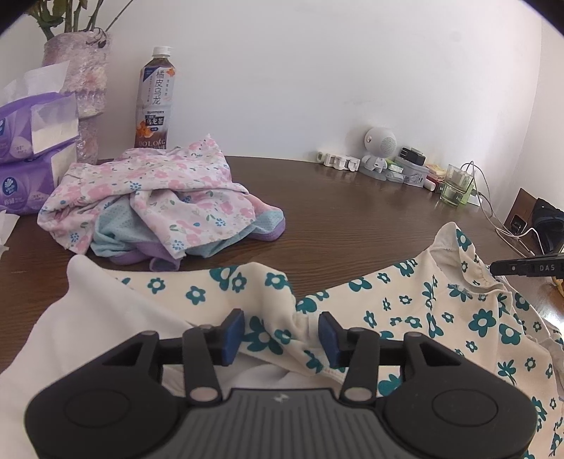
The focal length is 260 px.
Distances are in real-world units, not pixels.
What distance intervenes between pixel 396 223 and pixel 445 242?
0.119 m

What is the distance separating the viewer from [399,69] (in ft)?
1.709

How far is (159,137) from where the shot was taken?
0.386 m

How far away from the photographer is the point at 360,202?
1.436 feet

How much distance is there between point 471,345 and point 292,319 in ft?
0.605

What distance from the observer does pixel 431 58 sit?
1.702 ft

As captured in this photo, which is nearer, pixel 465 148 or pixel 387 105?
pixel 387 105

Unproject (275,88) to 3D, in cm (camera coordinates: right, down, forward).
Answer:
(-1.4, -34.7, 46.6)

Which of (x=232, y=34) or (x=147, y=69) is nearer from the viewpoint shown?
(x=147, y=69)

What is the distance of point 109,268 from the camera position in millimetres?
184

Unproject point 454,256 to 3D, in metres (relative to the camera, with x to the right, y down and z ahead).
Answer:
(0.217, 0.000, 0.279)

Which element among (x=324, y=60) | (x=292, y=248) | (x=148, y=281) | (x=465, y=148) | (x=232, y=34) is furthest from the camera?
(x=465, y=148)

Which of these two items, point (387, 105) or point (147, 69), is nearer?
point (147, 69)

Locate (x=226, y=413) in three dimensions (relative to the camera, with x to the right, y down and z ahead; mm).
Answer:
(-13, 37, 52)

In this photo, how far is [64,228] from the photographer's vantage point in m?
0.172

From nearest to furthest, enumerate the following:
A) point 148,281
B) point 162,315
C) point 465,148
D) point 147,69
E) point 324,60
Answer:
point 162,315, point 148,281, point 147,69, point 324,60, point 465,148

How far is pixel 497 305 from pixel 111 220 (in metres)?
0.388

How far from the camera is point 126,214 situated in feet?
0.634

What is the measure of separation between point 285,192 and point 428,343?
340 mm

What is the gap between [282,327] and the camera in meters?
0.143

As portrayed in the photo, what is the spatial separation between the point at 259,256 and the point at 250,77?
403 millimetres

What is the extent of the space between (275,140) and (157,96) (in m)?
0.279

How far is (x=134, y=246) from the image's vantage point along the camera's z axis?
18.8 cm
